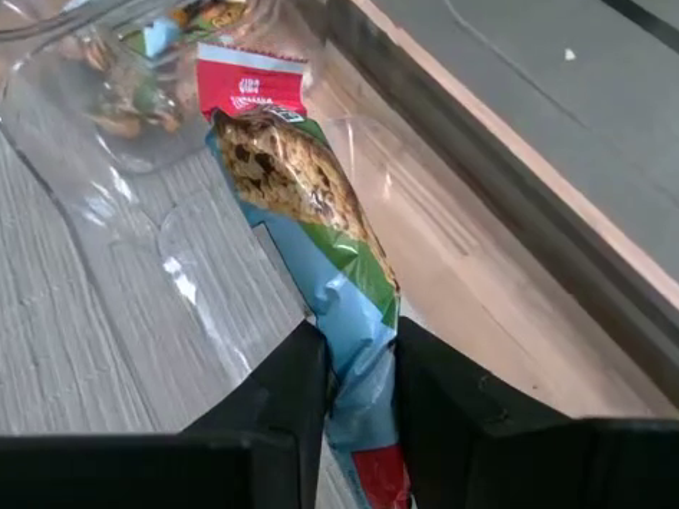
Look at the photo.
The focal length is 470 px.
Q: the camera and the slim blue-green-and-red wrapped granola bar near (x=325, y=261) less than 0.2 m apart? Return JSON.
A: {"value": true}
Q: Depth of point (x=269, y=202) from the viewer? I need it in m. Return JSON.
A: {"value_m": 0.099}
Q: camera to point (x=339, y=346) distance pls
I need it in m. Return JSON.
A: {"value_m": 0.092}
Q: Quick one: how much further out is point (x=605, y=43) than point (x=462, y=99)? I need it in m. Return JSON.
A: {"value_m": 0.040}
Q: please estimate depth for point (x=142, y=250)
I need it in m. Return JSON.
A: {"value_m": 0.244}
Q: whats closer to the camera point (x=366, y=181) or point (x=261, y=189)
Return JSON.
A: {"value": "point (x=261, y=189)"}
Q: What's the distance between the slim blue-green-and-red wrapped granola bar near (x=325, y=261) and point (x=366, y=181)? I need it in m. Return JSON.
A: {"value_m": 0.166}
